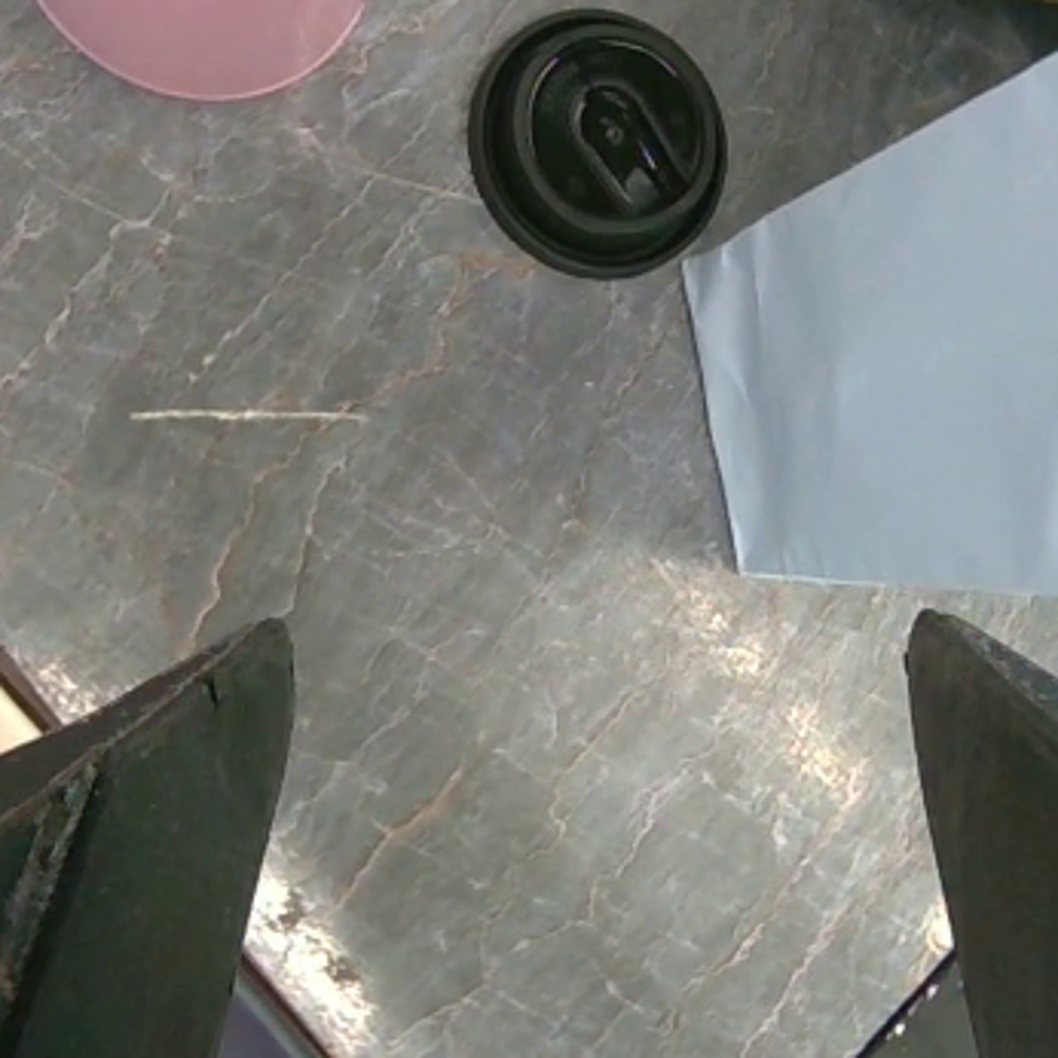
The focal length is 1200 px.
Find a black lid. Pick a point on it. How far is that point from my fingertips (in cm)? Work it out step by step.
Where the fingertips would meet: at (597, 639), depth ≈ 14.9 cm
Black lid: at (597, 120), depth ≈ 38.9 cm
Forward = object depth - fingertip depth = 38.9 - 14.9 = 24.0 cm
Right of the fingertips ≈ -0.3 cm
Down from the fingertips ≈ -13.8 cm
Total distance = √(forward² + right² + down²) = √(24.0² + (-0.3)² + (-13.8)²) = 27.7 cm
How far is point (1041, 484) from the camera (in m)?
0.259
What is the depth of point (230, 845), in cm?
12.4
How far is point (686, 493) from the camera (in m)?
0.417
